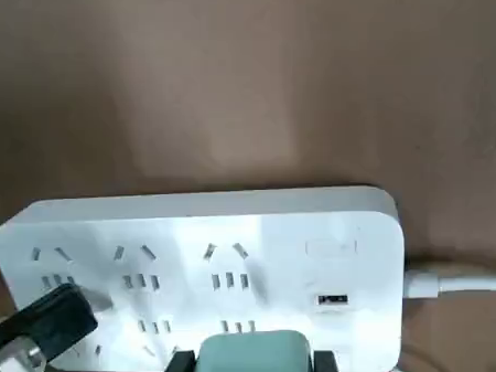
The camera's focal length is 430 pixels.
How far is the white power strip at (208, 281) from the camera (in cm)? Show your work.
Physical size ≈ 18.0 cm
Endpoints: (6, 281), (402, 281)
Size in the image = 402 - 6 = 396 px
Distance = focal length × physical size / size in the image = 430 × 18.0 / 396 = 19.5 cm
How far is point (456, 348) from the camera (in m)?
0.224
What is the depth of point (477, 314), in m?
0.214
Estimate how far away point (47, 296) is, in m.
0.187
